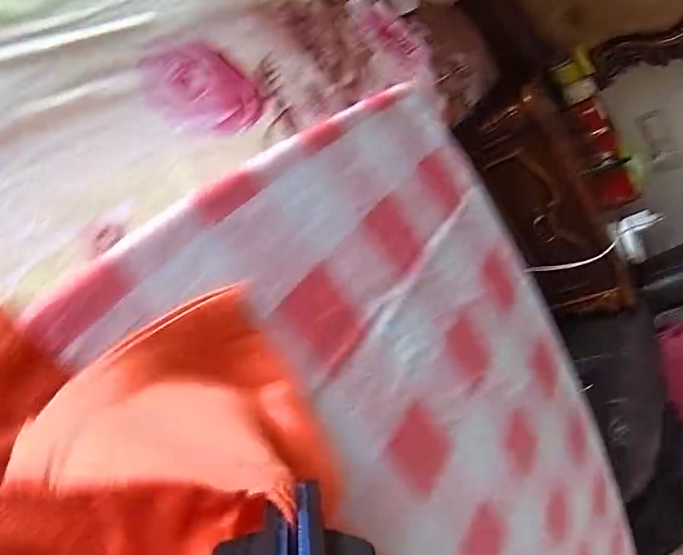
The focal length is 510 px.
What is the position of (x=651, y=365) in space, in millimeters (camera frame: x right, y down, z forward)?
(697, 162, 978)

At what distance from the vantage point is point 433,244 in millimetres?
418

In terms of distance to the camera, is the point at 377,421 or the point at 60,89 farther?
the point at 60,89

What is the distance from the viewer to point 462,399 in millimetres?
381

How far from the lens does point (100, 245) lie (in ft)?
1.13

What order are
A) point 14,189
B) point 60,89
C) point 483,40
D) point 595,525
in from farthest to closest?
point 483,40
point 595,525
point 60,89
point 14,189

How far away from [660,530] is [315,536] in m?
1.11

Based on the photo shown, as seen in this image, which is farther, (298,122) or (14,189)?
(298,122)

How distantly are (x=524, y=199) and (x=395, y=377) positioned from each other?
0.84 meters

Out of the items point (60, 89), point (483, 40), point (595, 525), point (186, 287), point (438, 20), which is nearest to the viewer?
point (186, 287)

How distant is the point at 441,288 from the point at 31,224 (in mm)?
314

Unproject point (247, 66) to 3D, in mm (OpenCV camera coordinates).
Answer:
(-97, -235, 520)

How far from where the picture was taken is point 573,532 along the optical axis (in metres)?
0.48

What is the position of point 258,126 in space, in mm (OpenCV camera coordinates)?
(-81, -156, 502)

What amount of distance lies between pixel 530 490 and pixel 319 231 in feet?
1.02

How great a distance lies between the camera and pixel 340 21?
701mm

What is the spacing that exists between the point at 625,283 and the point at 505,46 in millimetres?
665

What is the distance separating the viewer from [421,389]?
1.145 ft

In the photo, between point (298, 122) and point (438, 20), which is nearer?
point (298, 122)

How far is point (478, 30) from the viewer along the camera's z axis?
3.950 ft

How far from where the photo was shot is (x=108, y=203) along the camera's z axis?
360 mm

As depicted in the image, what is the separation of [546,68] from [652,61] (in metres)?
0.31

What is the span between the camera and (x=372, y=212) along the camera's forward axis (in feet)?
1.22
